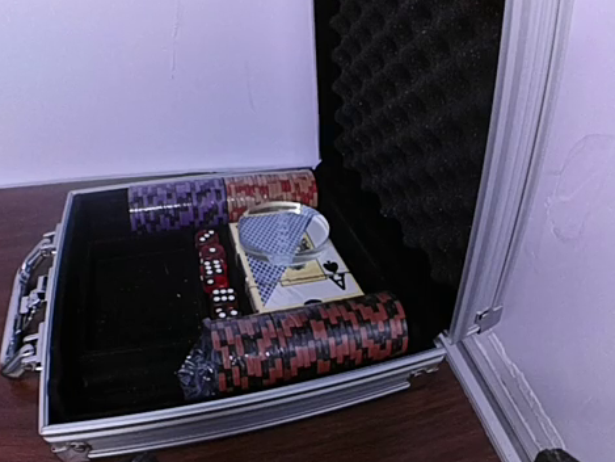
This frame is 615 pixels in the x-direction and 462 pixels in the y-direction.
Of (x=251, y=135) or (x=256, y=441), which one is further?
(x=251, y=135)

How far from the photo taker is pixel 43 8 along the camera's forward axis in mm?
314

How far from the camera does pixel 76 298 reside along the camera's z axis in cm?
23.9

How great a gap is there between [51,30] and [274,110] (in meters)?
0.23

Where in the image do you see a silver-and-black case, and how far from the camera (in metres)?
[244, 415], 0.194 metres

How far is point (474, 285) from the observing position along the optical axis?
198 millimetres

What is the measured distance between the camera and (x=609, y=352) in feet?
0.64

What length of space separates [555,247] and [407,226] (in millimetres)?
96

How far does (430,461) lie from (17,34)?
45.6 cm

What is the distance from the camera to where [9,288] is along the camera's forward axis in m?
0.27

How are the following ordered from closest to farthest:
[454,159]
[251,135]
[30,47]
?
[454,159]
[30,47]
[251,135]

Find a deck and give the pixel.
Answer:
(297, 280)

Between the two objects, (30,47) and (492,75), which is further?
(30,47)

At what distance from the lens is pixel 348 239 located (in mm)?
298

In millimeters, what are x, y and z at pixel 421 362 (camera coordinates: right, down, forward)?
(59, 69, 221)

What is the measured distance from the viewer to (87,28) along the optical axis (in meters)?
0.34

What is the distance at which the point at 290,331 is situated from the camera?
212 millimetres

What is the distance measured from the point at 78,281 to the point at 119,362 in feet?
0.22

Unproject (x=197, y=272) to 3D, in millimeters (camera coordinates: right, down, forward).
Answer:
(-72, 26, 283)
